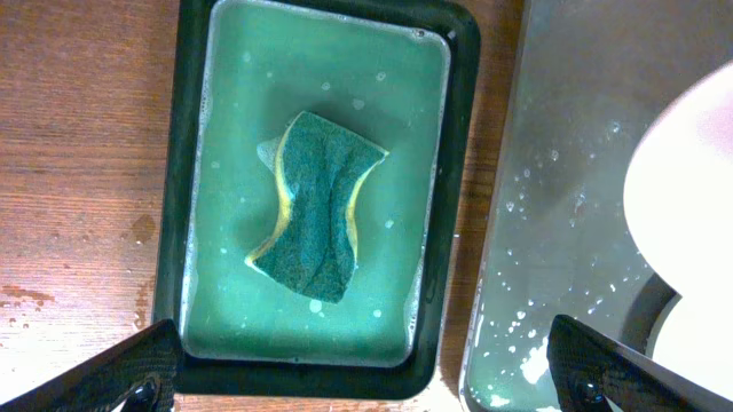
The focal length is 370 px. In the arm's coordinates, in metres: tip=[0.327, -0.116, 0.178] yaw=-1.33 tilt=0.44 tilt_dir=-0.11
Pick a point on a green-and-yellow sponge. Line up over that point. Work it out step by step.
Green-and-yellow sponge: at (315, 206)
Spot straight below the gripper: (330, 243)
Offset right in the picture ≈ -0.010 m
Offset up in the picture ≈ 0.025 m
Picture right, in the arm's axes = (cos(yaw), sin(yaw)) = (cos(-1.33), sin(-1.33)) = (0.238, -0.971)
Picture up, in the arm's axes = (-sin(yaw), cos(yaw)) = (0.971, 0.238)
Move = offset right · picture right + offset up · picture up = -0.010 · (0.238, -0.971) + 0.025 · (0.971, 0.238) = (0.022, 0.016) m
Goal = tip + move = (0.327, -0.116) + (0.022, 0.016) = (0.349, -0.100) m
Distance to move = √(0.022² + 0.016²) = 0.027 m
Already lined up (within 0.02 m)? 0.027 ≥ 0.02, so no
